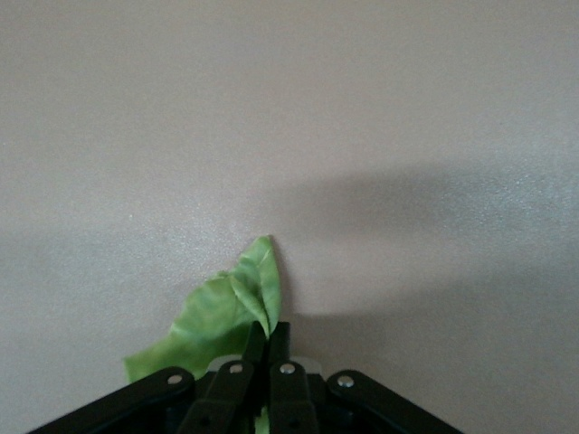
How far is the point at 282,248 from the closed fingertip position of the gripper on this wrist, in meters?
0.050

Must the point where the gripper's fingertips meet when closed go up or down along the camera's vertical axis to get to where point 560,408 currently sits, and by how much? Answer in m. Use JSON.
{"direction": "down", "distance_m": 0.021}

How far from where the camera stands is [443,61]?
0.164 metres

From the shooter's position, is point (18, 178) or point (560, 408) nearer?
point (560, 408)

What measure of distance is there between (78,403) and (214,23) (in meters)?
0.202

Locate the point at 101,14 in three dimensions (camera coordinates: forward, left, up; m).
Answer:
(0.179, 0.098, 0.106)

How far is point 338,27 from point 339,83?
0.028 m

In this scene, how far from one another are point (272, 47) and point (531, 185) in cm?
13.8

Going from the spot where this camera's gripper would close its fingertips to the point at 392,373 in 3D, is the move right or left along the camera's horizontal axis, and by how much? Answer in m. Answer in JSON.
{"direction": "right", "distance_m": 0.057}

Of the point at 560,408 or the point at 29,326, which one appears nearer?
the point at 560,408

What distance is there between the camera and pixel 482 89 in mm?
162

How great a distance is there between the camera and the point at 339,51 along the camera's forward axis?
16.8cm

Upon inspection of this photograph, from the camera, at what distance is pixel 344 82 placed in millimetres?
167

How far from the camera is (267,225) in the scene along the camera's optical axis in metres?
0.168

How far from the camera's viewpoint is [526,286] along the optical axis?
0.158 metres

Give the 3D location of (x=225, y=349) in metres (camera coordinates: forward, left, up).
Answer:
(0.157, 0.030, -0.058)

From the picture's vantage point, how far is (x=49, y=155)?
178 millimetres

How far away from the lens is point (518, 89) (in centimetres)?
16.1

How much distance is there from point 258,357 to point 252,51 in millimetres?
140

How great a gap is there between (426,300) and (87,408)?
136 millimetres

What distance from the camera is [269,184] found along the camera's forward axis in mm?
169

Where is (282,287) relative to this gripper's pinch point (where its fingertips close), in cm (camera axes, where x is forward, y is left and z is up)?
(0.2, -0.6, 3.1)

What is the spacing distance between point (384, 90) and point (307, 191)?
6.0cm

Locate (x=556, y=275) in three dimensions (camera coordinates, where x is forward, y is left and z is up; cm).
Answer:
(15.7, -12.0, -2.5)
